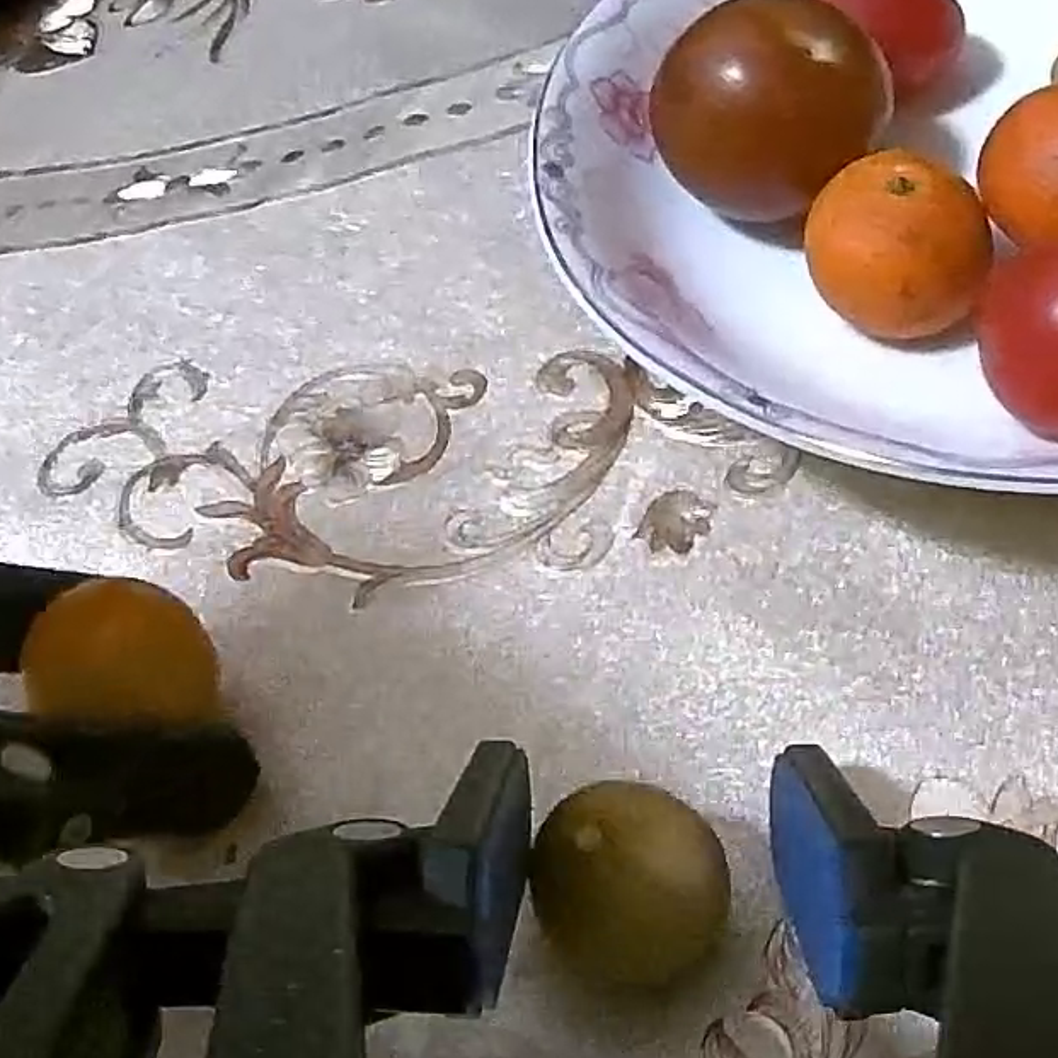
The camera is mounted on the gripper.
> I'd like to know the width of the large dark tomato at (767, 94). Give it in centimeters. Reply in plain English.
The real-world width of the large dark tomato at (767, 94) is close to 4.1 centimeters.
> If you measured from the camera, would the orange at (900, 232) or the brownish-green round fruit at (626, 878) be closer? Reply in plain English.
Looking at the orange at (900, 232) and the brownish-green round fruit at (626, 878), the camera sits closer to the brownish-green round fruit.
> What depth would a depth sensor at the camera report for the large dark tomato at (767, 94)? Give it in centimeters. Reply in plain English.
From the lens, the large dark tomato at (767, 94) is about 20.0 centimeters away.
